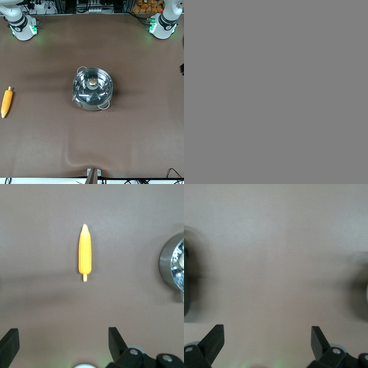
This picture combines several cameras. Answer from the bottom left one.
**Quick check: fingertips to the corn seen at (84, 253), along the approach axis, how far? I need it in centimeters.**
40.1cm ahead.

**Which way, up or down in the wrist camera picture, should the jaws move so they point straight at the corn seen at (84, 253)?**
Nudge it up.

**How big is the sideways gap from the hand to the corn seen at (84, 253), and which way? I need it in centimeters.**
Estimate: 5.3cm to the right.

